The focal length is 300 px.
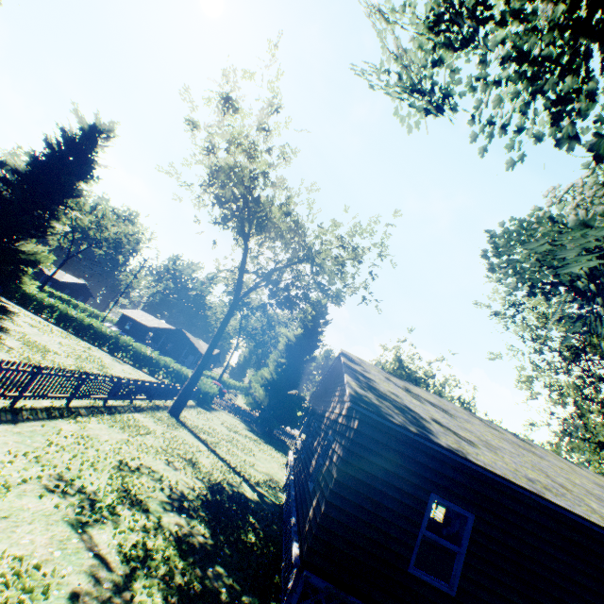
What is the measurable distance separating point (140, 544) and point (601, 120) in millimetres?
14391

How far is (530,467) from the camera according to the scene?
24.8ft

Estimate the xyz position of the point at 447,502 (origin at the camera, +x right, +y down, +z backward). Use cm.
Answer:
(327, 449, -677)

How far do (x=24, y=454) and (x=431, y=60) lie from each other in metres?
13.6

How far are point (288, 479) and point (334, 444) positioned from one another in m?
8.90

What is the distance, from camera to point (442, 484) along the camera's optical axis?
271 inches

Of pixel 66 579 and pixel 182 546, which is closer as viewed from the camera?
pixel 66 579

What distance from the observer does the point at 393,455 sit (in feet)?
23.0

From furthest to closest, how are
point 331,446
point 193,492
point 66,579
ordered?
1. point 193,492
2. point 331,446
3. point 66,579

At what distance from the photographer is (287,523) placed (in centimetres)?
1045

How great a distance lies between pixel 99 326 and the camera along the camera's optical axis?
3247 cm

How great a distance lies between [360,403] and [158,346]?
58.2 m

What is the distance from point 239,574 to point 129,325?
231 feet

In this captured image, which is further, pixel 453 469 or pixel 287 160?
pixel 287 160

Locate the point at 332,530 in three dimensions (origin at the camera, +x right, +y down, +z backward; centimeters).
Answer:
(66, 493, -651)

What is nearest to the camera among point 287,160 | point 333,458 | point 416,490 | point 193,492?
point 416,490

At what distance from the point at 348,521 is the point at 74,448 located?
796 centimetres

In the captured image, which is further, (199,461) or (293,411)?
(293,411)

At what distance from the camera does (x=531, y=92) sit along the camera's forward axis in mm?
6586

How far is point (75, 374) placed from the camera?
37.9ft

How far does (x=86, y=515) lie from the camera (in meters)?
6.33

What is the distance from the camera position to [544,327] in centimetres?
3064

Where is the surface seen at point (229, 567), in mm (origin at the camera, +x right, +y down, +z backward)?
(-1683, 6192, -7039)
